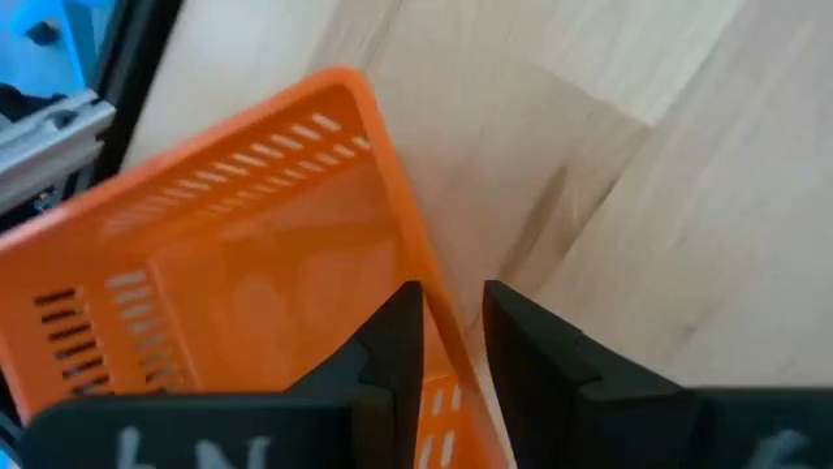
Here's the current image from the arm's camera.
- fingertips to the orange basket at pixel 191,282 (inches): 5
